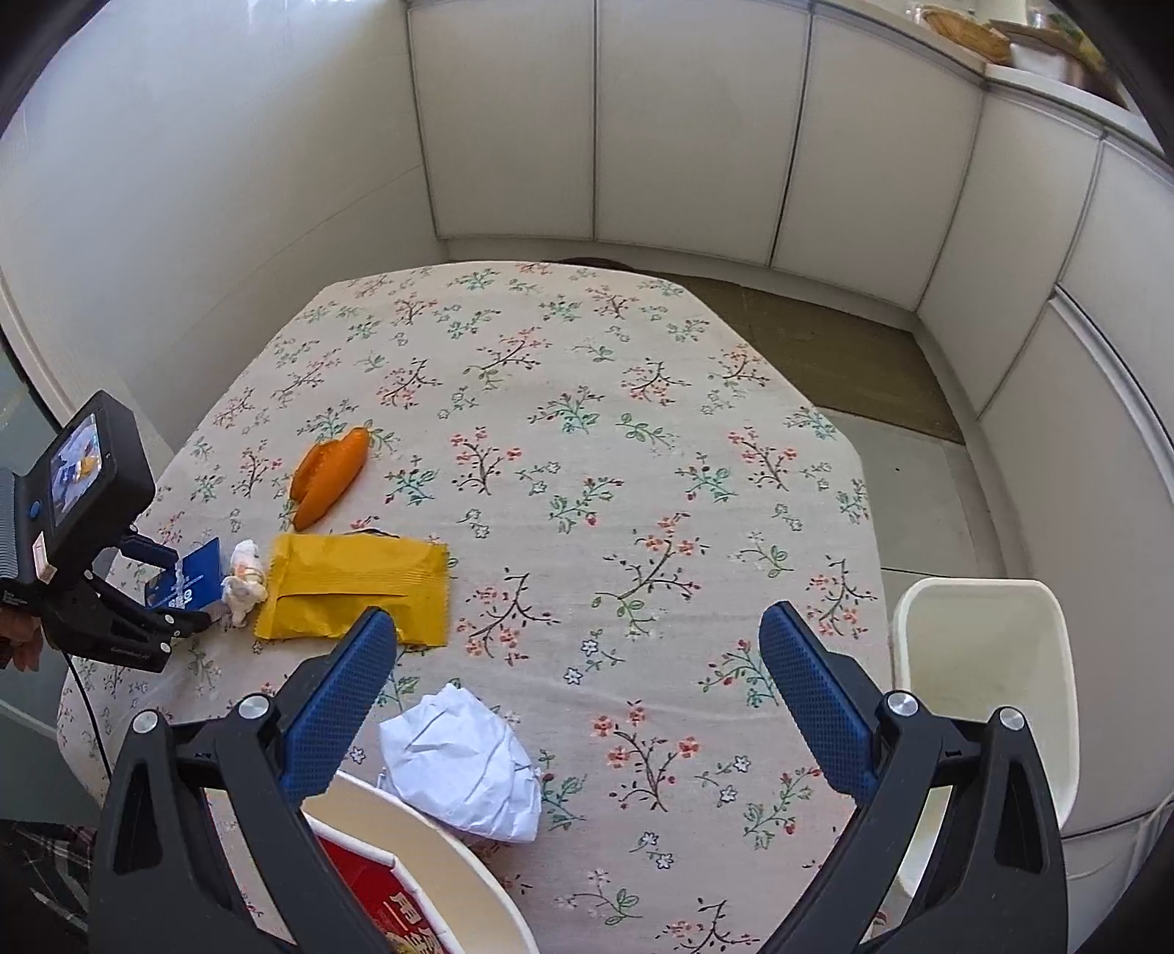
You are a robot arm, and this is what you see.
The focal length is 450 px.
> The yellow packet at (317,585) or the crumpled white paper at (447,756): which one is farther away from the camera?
The yellow packet
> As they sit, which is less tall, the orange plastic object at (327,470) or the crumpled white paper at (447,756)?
The orange plastic object
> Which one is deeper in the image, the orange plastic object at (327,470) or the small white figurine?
The orange plastic object
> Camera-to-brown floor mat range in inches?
Around 31 inches
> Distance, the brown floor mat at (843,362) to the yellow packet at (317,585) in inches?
Around 38 inches
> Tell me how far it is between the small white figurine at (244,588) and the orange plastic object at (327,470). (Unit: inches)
Around 4 inches
